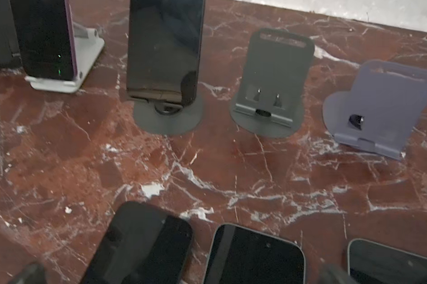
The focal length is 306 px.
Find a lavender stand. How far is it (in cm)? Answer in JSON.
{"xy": [378, 107], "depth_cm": 28.1}
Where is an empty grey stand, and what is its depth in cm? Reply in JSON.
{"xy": [271, 79], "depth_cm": 29.7}
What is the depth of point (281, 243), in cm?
24.3
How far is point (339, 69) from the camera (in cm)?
39.6
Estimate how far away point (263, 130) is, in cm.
33.3
